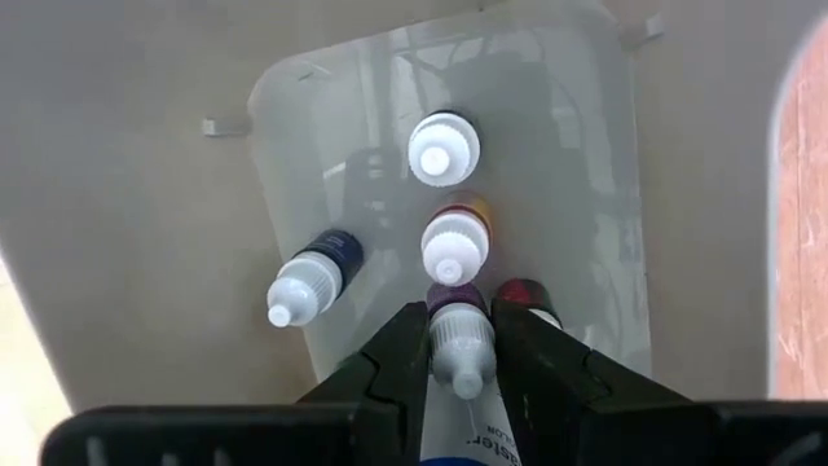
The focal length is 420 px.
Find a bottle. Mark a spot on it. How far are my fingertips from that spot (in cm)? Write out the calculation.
Where the fingertips would meet: pixel (456, 311), depth ≈ 11.0 cm
Bottle: pixel (315, 277), depth ≈ 11.3 cm
Ahead = object depth - fingertip depth = 11.3 - 11.0 = 0.3 cm
Right of the fingertips ≈ -3.8 cm
Down from the fingertips ≈ -0.8 cm
Total distance = √(ahead² + right² + down²) = √(0.3² + (-3.8)² + (-0.8)²) = 3.9 cm
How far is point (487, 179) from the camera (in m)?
0.133
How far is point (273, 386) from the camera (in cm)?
13.9
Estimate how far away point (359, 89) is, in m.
0.131
